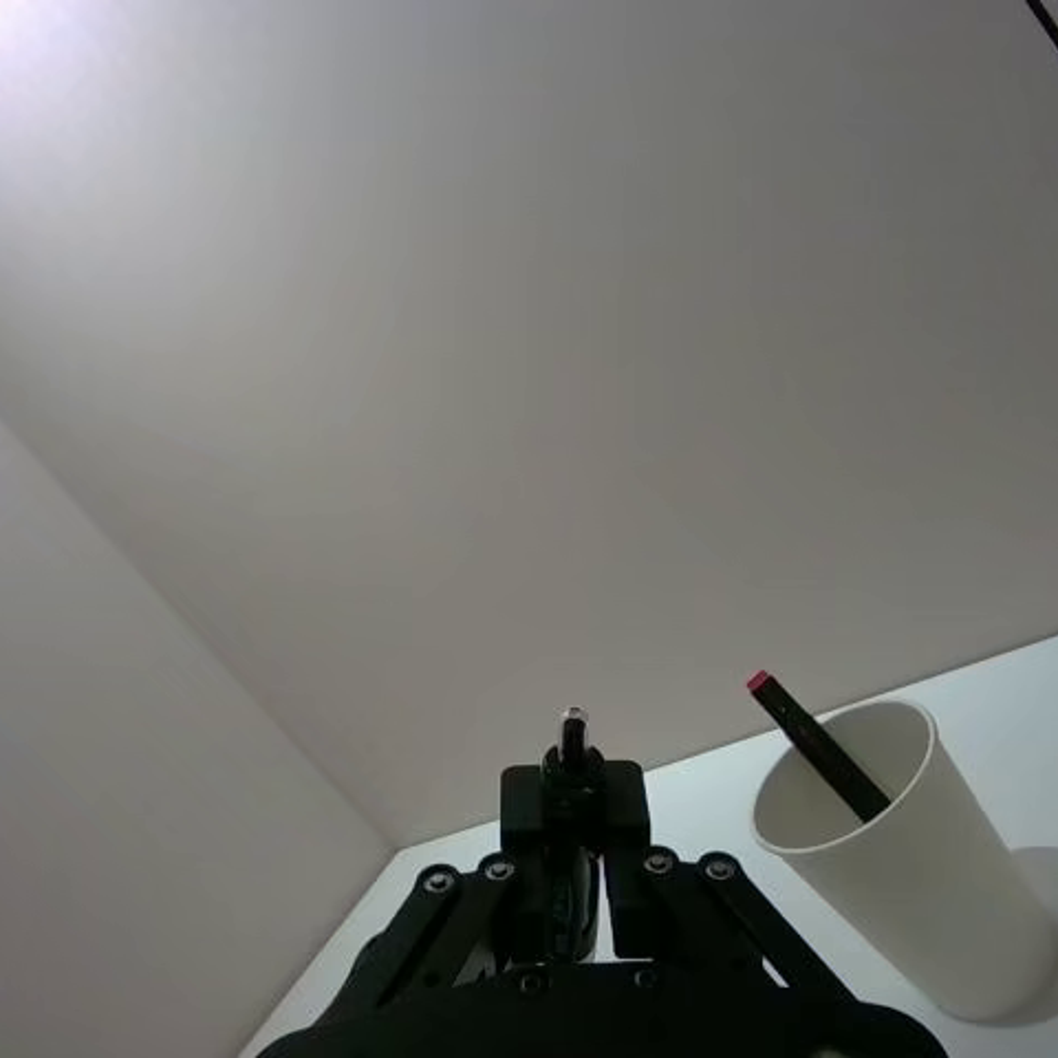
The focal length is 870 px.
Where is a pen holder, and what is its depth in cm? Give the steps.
Pixel: (922, 880)
Endpoints: (858, 930), (975, 803)
Size in pixels = √((975 − 858)² + (930 − 803)²) = 173 px
Physical size ≈ 6.9 cm
Distance from the camera = focal length × physical size / size in pixels = 870 × 6.9 / 173 = 34.7 cm
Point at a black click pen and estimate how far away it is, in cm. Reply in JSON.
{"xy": [805, 732], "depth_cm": 38.8}
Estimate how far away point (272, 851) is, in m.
0.92
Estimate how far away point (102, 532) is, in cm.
94.2
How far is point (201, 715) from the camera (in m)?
0.93
